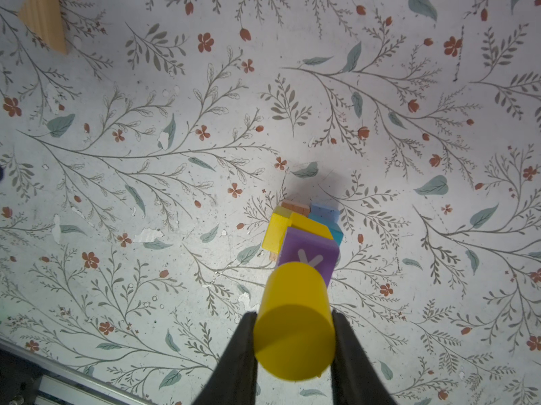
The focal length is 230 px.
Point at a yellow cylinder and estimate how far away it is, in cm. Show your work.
Location: (293, 328)
Endpoints: (256, 321), (332, 321)
Size in pixels = 332 − 256 = 76 px
Real size ≈ 2.6 cm
Distance from the camera = focal length × real size ÷ size in pixels = 230 × 2.6 ÷ 76 = 7.9 cm
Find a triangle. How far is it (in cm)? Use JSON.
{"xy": [38, 14], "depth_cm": 20.4}
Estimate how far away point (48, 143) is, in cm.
23.4
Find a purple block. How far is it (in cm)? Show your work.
Location: (307, 248)
Endpoints: (281, 247), (335, 264)
Size in pixels = √((335 − 281)² + (264 − 247)²) = 57 px
Real size ≈ 2.9 cm
Distance from the camera = focal length × real size ÷ size in pixels = 230 × 2.9 ÷ 57 = 11.7 cm
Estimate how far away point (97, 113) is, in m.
0.229
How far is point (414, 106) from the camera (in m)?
0.223
